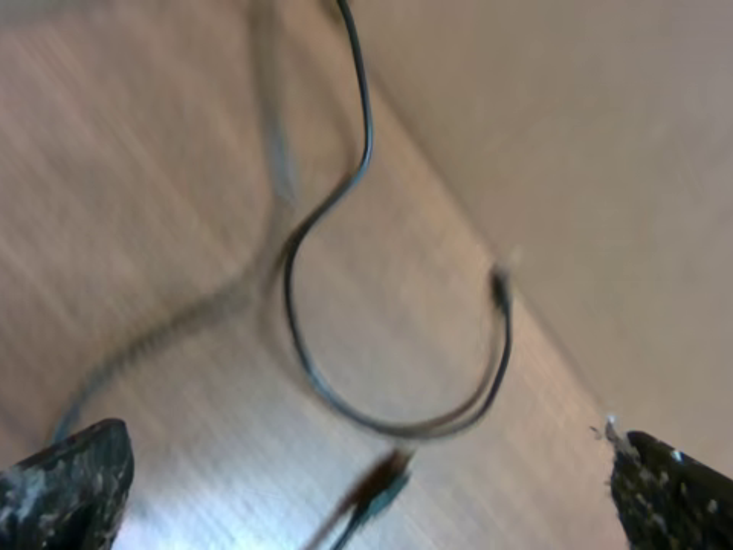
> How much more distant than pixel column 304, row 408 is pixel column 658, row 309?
4.2 cm
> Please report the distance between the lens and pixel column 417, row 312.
30.3 cm
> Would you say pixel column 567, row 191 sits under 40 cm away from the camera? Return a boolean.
True
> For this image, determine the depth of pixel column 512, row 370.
32.9 cm
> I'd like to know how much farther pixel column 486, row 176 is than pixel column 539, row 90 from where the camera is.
5.3 cm
